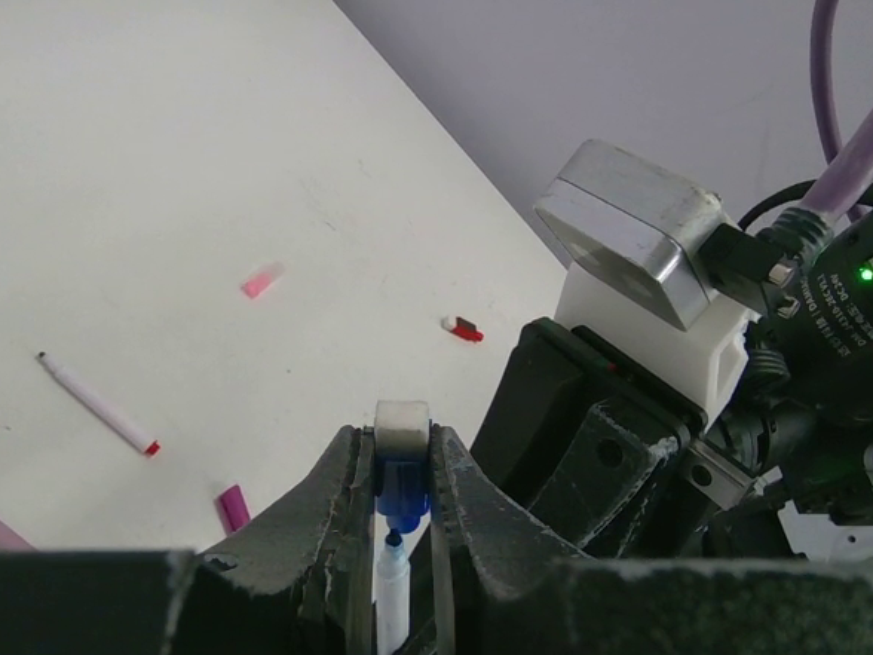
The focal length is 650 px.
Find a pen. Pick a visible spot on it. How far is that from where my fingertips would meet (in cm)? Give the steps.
Where the fingertips would meet: pixel (404, 442), depth ~ 14.9 cm
Pen: pixel (116, 419), depth ~ 37.5 cm
Ahead = object depth - fingertip depth = 37.5 - 14.9 = 22.6 cm
Right of the fingertips ~ -17.1 cm
Down from the fingertips ~ 1.5 cm
Straight-line distance = sqrt(ahead**2 + right**2 + down**2) = sqrt(22.6**2 + (-17.1)**2 + 1.5**2) = 28.4 cm
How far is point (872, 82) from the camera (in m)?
0.618
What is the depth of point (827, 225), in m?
0.145
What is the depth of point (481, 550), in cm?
7.8
